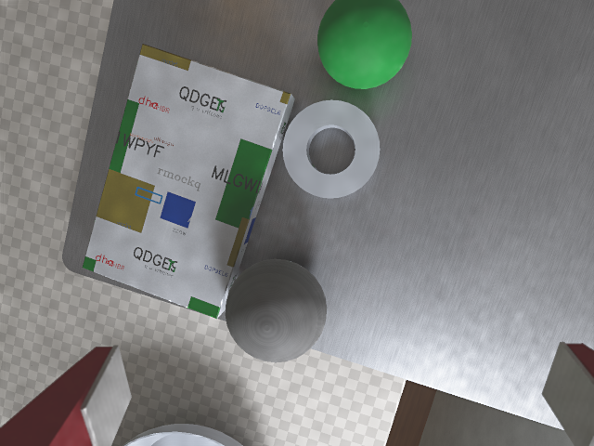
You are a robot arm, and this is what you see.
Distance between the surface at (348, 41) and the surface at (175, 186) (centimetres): 14.5 centimeters
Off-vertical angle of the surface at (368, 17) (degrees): 81°
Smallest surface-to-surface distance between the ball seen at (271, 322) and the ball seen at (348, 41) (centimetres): 11.7 centimeters
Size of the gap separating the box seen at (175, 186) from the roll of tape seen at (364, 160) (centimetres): 0.4 centimeters
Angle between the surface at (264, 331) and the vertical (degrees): 83°
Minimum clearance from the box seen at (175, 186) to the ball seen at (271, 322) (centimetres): 0.6 centimeters
